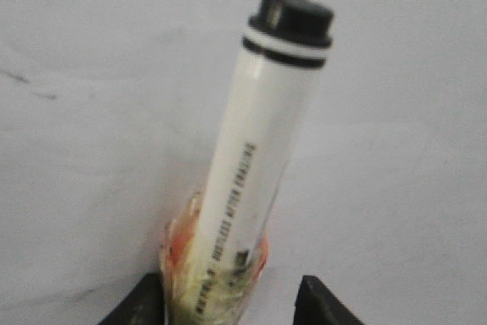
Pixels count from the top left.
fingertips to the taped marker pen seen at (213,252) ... 31 millimeters
